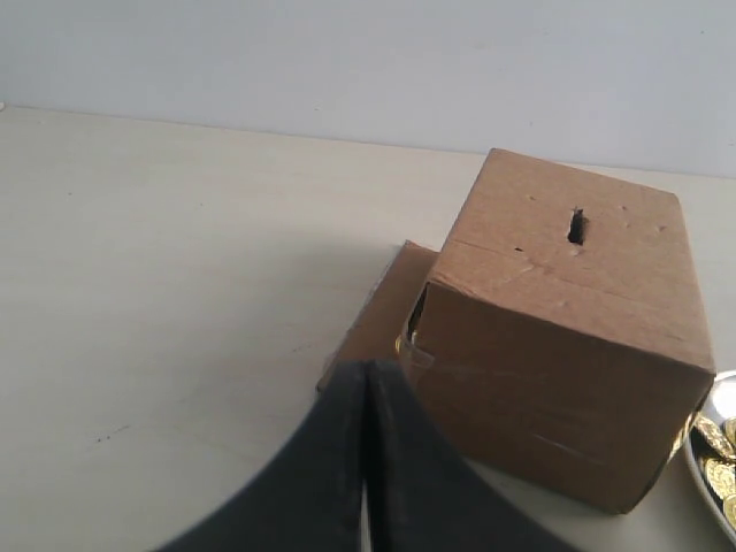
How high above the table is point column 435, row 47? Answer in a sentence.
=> Point column 435, row 47 is 0.119 m above the table.
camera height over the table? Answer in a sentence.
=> The camera is 0.276 m above the table.
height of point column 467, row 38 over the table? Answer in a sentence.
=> Measured up from the table, point column 467, row 38 is at 0.132 m.
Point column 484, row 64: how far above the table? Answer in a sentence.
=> Point column 484, row 64 is 0.106 m above the table.
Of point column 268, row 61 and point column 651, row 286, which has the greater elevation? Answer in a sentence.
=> Of point column 268, row 61 and point column 651, row 286, point column 651, row 286 is higher.
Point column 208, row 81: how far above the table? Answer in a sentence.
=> Point column 208, row 81 is 0.055 m above the table.
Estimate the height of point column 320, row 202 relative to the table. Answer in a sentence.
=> Measured up from the table, point column 320, row 202 is at 0.000 m.
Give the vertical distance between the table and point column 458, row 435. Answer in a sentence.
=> Measured up from the table, point column 458, row 435 is at 0.018 m.
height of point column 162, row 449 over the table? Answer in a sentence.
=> Relative to the table, the height of point column 162, row 449 is 0.000 m.
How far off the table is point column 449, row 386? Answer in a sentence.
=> Measured up from the table, point column 449, row 386 is at 0.051 m.
